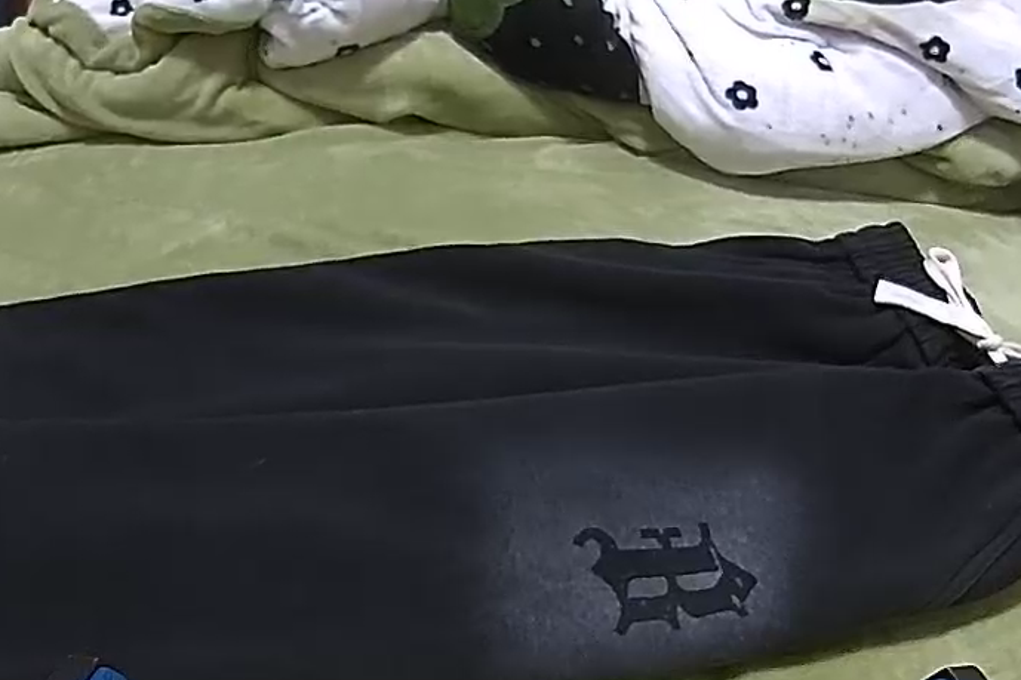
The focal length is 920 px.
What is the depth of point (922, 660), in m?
0.348
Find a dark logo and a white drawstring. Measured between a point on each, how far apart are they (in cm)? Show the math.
Dark logo: pixel (663, 577), depth ≈ 36.7 cm
White drawstring: pixel (938, 308), depth ≈ 49.4 cm
Difference in the image plane ≈ 22.5 cm
Depth difference = 49.4 - 36.7 = 12.7 cm
Distance = √(difference in the image plane² + depth difference²) = √(22.5² + 12.7²) = 25.8 cm
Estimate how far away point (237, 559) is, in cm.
36.4
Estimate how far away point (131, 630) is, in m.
0.336
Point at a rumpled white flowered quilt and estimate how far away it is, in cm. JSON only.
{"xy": [803, 52], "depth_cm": 70.8}
